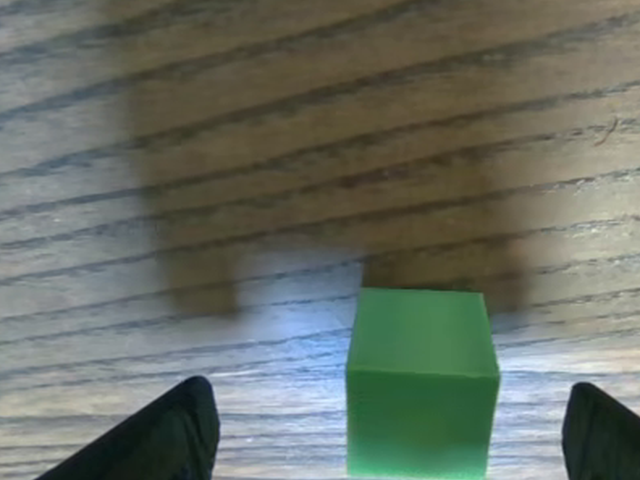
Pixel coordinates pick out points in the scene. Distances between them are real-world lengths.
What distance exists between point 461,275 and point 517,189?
0.022m

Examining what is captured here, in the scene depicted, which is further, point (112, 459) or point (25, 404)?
point (25, 404)

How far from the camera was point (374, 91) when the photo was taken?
0.328 feet

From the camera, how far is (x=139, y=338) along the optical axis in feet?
0.439

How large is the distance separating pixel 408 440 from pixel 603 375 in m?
0.057

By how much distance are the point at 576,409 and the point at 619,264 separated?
37 millimetres

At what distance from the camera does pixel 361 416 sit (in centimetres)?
9.1

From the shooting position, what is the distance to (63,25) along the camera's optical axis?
0.346ft

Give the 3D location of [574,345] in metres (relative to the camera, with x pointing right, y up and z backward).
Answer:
(0.059, -0.024, -0.115)

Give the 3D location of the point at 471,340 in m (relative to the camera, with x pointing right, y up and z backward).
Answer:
(0.028, -0.018, -0.094)

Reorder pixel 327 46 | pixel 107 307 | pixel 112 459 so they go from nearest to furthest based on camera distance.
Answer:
pixel 112 459 < pixel 327 46 < pixel 107 307

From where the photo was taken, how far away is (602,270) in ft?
0.351

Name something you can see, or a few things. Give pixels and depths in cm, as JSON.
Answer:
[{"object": "green cube", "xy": [422, 382], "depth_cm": 8.7}]

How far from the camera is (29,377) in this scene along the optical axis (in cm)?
14.5

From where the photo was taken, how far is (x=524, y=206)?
104mm

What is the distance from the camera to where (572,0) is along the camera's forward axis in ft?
0.288

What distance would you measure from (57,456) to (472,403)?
12.3 centimetres

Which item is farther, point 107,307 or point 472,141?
point 107,307
